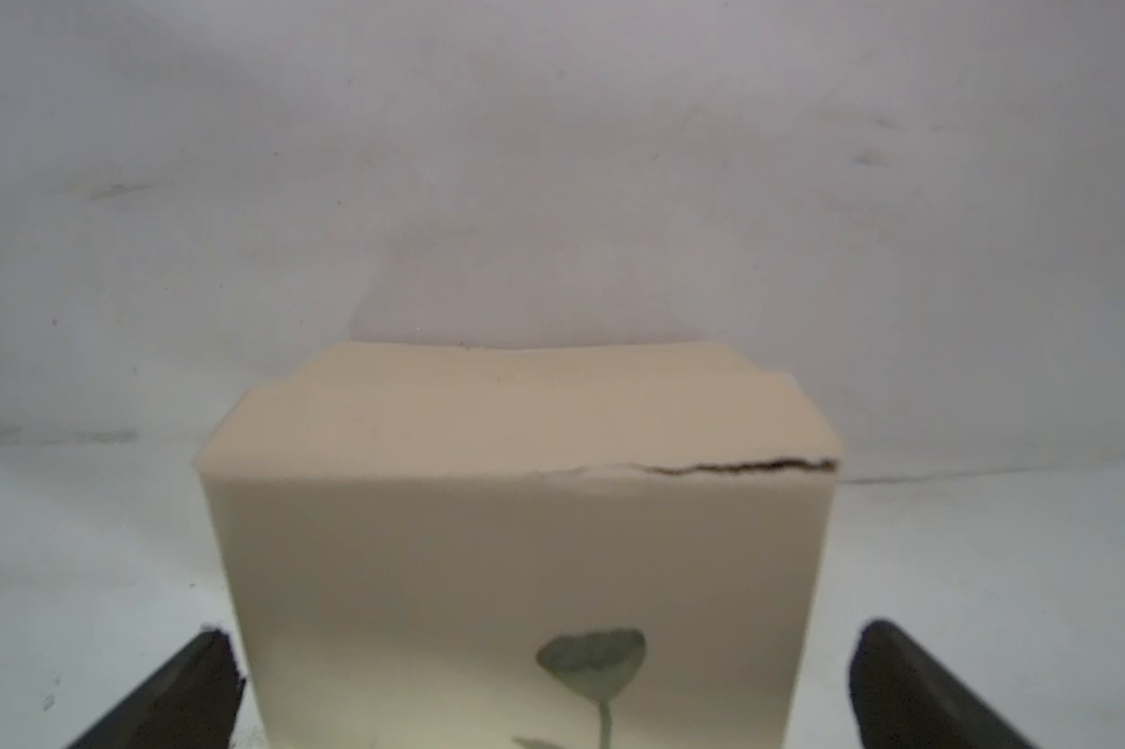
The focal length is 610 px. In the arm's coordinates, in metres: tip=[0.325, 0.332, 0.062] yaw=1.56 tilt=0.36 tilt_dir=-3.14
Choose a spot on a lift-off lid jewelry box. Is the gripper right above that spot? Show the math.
Lift-off lid jewelry box: at (514, 563)
Spot straight below the gripper: (539, 679)
Error right in the picture ≈ -0.003 m
Error up in the picture ≈ 0.021 m
Picture right, in the arm's axes = (cos(yaw), sin(yaw)) = (cos(1.56), sin(1.56)) = (0.011, 1.000)
Picture up, in the arm's axes = (-sin(yaw), cos(yaw)) = (-1.000, 0.011)
Move = error right * picture right + error up * picture up = -0.003 * (0.011, 1.000) + 0.021 * (-1.000, 0.011) = (-0.021, -0.003) m
New position = tip + move = (0.325, 0.332) + (-0.021, -0.003) = (0.304, 0.329) m
Length of the move = sqrt((-0.021)^2 + (-0.003)^2) = 0.021 m
Lined up (within 0.02 m)? 0.021 >= 0.02, so no
